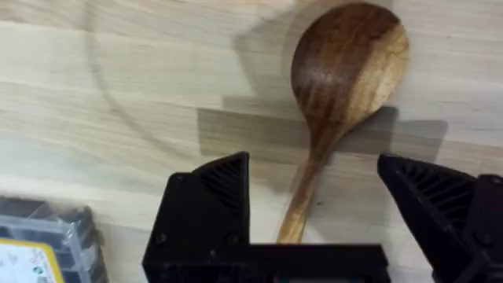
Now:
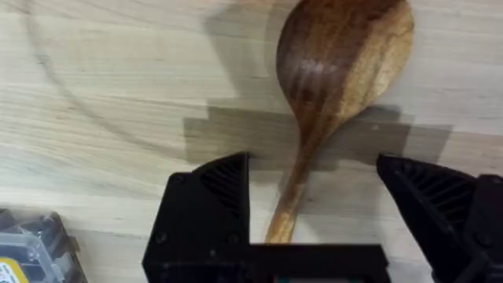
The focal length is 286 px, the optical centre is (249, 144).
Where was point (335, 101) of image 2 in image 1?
[343, 109]
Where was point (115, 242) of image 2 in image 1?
[138, 238]
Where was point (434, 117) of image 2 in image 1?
[433, 127]
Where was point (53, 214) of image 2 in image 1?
[85, 208]
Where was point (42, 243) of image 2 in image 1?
[75, 232]
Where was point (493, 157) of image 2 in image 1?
[491, 167]
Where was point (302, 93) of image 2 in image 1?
[312, 102]
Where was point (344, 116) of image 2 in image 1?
[350, 123]
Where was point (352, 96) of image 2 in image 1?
[357, 105]
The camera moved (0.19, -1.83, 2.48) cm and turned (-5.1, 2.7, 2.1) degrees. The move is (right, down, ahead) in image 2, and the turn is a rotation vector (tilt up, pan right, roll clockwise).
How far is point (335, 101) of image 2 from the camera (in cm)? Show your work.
In image 1: (343, 109)
Lens distortion: small
Without the rotation = (343, 109) rotated by (5.1, -2.7, -2.1) degrees = (328, 80)
Parallax in y = 80 - 101 = -21 px
Pixels from centre = 80 - 144 = -64 px
Depth = (focal length * move down - pixels from centre * move ahead) / parallax = (286 * (-1.83) - (-64) * 2.48) / (-21) = (-523.38 - (-158.72)) / (-21) = -364.66 / (-21) = 17.4 cm
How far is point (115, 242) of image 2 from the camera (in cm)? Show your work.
In image 1: (138, 238)
Lens distortion: small
Without the rotation = (138, 238) rotated by (5.1, -2.7, -2.1) degrees = (128, 216)
Parallax in y = 216 - 242 = -26 px
Pixels from centre = 216 - 144 = 72 px
Depth = (focal length * move down - pixels from centre * move ahead) / parallax = (286 * (-1.83) - 72 * 2.48) / (-26) = (-523.38 - 178.56) / (-26) = -701.94 / (-26) = 27.0 cm
